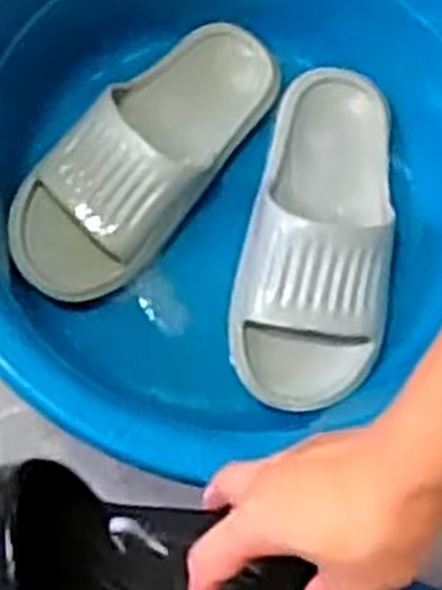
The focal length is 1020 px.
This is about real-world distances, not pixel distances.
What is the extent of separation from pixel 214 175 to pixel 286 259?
0.102 metres

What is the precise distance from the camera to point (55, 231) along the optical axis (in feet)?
2.547

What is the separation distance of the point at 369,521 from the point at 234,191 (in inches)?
16.74

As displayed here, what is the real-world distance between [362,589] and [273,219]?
36.8cm

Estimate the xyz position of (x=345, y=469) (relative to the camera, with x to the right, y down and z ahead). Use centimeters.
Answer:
(5.2, 7.3, 45.2)

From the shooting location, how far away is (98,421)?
0.608 metres

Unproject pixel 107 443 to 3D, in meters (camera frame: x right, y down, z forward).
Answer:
(-0.066, 0.085, 0.599)

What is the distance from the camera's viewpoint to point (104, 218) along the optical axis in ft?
2.524

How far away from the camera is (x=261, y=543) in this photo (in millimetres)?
480

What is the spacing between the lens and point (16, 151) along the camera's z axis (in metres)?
0.789

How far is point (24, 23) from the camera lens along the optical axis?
72.8cm

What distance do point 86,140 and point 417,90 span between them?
0.889ft

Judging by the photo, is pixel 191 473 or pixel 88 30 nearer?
pixel 191 473

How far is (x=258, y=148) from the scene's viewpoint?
32.72 inches

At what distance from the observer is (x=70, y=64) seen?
797mm

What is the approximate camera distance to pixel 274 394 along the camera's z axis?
2.542 ft

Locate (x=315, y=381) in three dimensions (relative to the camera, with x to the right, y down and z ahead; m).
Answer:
(0.069, 0.063, 0.779)

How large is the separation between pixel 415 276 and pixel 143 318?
0.217m

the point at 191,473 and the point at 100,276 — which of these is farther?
the point at 100,276

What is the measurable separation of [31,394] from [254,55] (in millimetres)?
384

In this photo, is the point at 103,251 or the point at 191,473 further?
the point at 103,251
